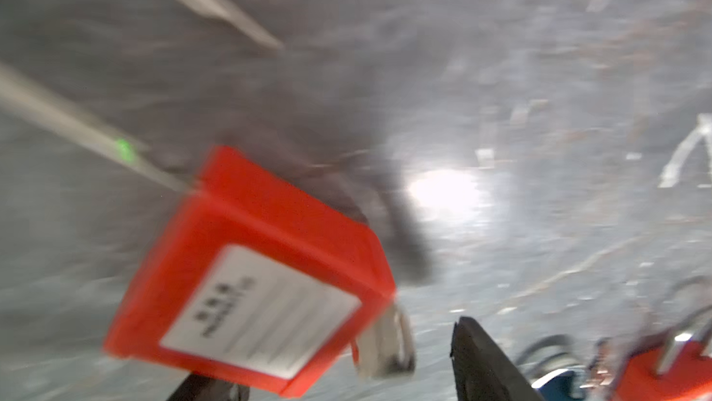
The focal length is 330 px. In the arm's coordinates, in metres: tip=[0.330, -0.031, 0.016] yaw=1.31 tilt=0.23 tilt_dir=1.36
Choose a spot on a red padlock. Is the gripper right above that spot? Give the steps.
Red padlock: pixel (251, 273)
Where the gripper would land: (344, 317)
Gap right in the picture ≈ -0.021 m
Gap up in the picture ≈ 0.044 m
Picture right, in the arm's axes = (cos(yaw), sin(yaw)) = (cos(1.31), sin(1.31)) = (0.258, 0.966)
Picture up, in the arm's axes = (-sin(yaw), cos(yaw)) = (-0.966, 0.258)
Move = gap right × picture right + gap up × picture up = -0.021 × (0.258, 0.966) + 0.044 × (-0.966, 0.258) = (-0.048, -0.009) m
New position = tip + move = (0.330, -0.031) + (-0.048, -0.009) = (0.282, -0.040) m
Distance to move = √((-0.048)² + (-0.009)²) = 0.049 m
Lined up (within 0.02 m)? 0.049 ≥ 0.02, so no
